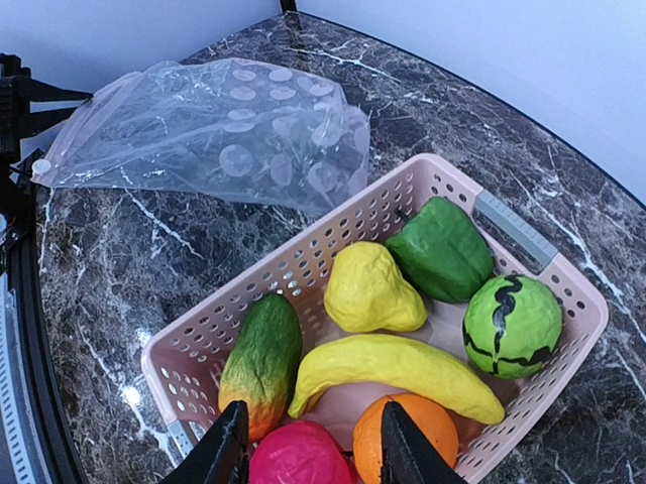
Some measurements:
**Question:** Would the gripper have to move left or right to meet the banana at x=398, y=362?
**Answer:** Right

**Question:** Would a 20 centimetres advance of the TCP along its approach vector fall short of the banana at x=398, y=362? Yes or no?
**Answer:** No

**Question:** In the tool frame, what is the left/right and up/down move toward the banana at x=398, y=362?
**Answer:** Right 5.4 centimetres / down 7.2 centimetres

